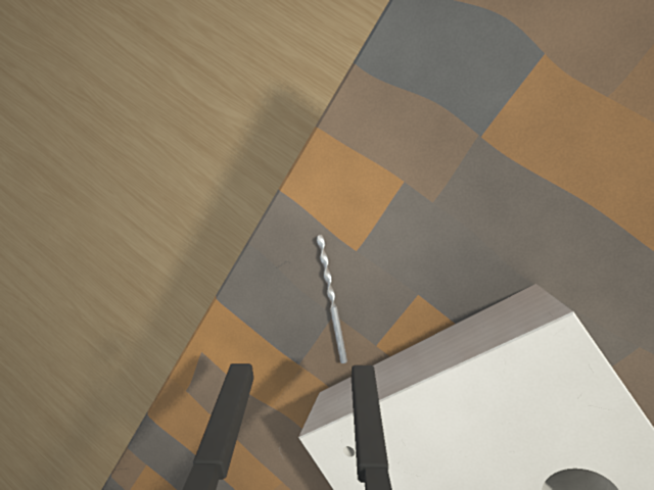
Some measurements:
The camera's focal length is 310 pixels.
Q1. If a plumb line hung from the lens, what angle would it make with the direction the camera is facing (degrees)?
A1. 18°

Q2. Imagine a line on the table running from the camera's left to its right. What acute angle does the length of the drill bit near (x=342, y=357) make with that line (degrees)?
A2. 79°

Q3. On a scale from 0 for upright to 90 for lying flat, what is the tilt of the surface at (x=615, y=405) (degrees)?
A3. 90°

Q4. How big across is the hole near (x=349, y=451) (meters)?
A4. 0.005 m

